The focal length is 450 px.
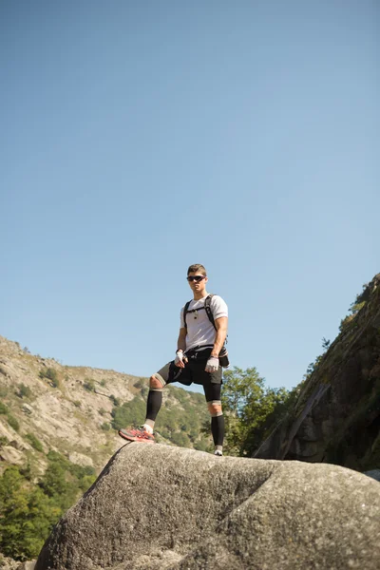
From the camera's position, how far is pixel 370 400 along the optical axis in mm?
17766

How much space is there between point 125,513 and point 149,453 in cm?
80

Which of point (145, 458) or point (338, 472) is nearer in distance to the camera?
point (338, 472)

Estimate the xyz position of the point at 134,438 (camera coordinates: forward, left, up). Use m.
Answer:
(6.79, 0.84, -2.31)

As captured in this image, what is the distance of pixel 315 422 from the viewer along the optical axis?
22219 mm

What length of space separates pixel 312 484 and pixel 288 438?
22.8m

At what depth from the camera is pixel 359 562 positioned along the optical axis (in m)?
3.85

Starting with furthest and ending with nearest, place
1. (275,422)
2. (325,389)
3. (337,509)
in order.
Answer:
(275,422)
(325,389)
(337,509)

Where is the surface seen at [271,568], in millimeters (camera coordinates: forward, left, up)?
(4109, -741, -2588)

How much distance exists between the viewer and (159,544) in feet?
17.4

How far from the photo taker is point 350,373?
20891mm

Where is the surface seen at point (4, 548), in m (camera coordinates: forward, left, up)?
(77.75, 32.07, -45.52)

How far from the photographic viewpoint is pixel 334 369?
75.2ft

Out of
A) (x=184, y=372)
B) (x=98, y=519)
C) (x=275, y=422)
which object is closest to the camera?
(x=98, y=519)

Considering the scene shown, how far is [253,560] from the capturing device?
422 cm

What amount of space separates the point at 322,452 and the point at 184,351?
1573 cm

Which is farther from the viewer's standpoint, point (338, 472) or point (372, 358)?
point (372, 358)

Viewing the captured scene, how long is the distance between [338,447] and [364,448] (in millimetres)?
1764

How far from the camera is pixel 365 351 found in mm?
20203

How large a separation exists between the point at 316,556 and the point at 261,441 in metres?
38.8

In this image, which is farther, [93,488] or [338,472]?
[93,488]

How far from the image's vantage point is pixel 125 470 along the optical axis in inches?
241

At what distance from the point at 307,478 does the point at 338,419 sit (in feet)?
57.3
